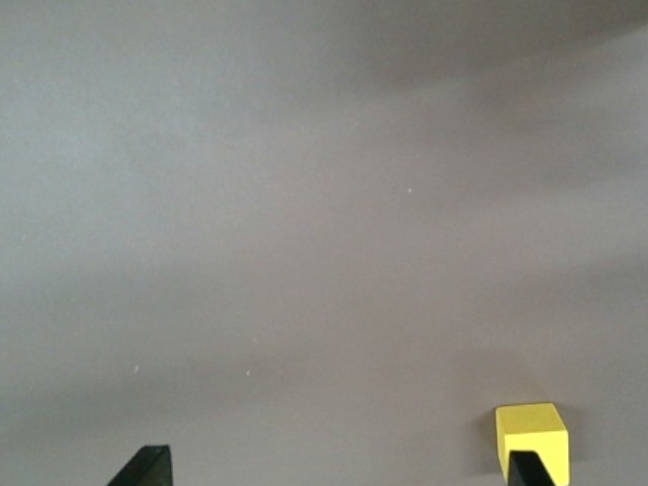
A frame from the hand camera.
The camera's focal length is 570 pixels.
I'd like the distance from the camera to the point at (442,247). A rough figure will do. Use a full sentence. The picture puts the point at (442,247) at a depth of 46cm.
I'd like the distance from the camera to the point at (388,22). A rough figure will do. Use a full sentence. The picture puts the point at (388,22) at a depth of 43cm.
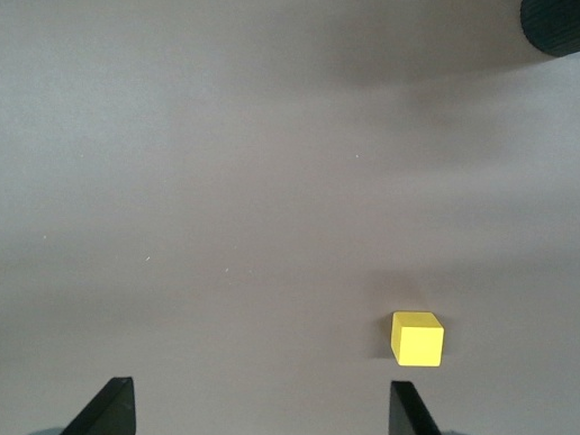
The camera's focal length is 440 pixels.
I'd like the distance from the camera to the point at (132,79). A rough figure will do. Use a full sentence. The picture puts the point at (132,79) at a depth of 50cm.
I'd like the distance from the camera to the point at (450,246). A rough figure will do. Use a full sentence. The picture puts the point at (450,246) at a depth of 53cm.
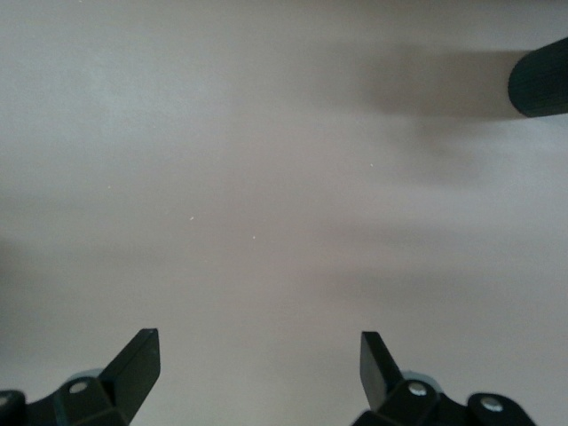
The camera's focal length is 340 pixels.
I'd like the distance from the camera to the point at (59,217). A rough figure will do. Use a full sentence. The picture puts the point at (59,217) at a depth of 52cm.
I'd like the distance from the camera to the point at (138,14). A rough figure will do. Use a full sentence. The picture puts the point at (138,14) at a depth of 47cm.
